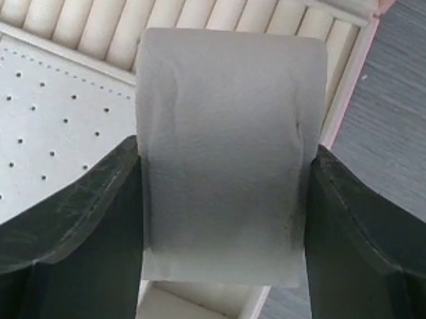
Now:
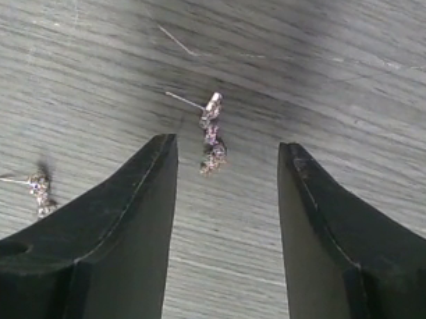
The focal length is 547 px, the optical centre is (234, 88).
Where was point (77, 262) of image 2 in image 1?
on the gripper
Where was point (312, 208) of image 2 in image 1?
on the gripper
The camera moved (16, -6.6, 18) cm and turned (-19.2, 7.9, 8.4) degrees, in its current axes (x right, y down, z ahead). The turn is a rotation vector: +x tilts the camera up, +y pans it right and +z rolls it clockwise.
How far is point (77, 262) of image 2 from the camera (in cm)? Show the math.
In image 1: it moves with the camera, so can't triangulate
Estimated depth ≈ 6.5 cm
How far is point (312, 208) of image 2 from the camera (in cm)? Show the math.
In image 1: it moves with the camera, so can't triangulate
Estimated depth ≈ 9.4 cm
